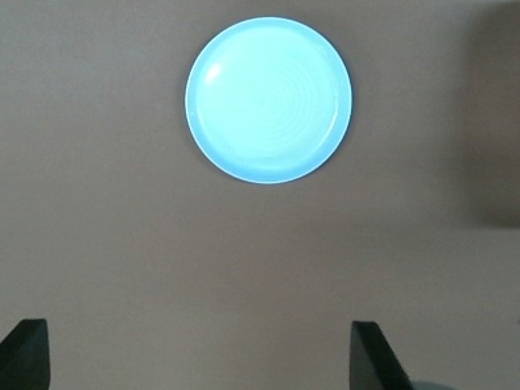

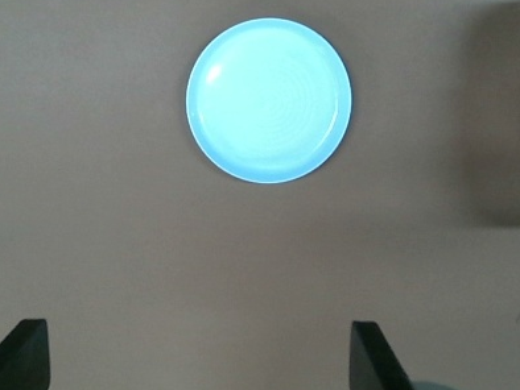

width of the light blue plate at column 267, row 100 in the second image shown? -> Probably around 0.186 m.
